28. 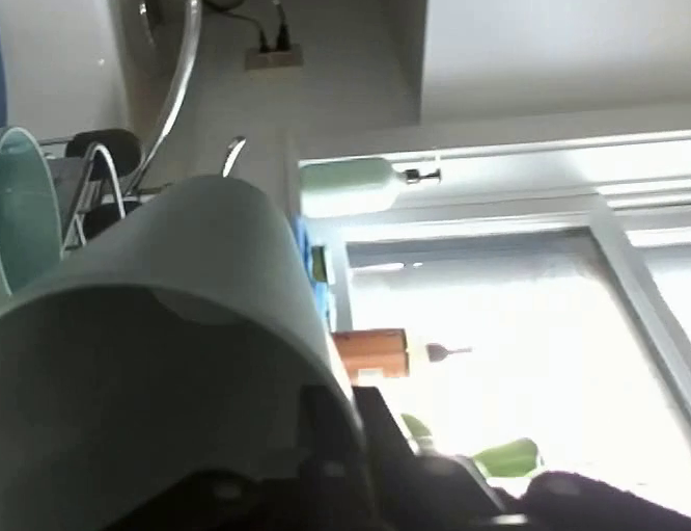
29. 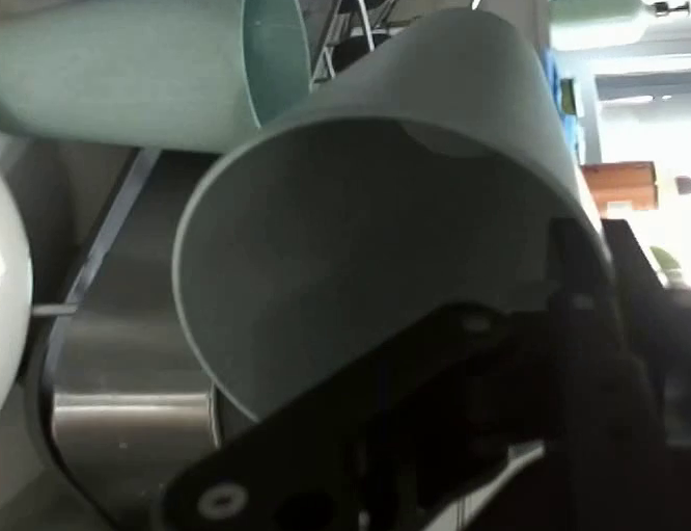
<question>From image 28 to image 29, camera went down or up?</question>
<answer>down</answer>
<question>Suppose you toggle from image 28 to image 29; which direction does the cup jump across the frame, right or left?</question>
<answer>right</answer>
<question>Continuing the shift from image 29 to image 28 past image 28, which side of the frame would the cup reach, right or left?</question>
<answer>left</answer>
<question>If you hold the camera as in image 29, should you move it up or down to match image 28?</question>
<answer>up</answer>
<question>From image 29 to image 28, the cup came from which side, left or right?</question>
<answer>right</answer>
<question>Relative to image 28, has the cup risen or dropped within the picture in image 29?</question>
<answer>risen</answer>
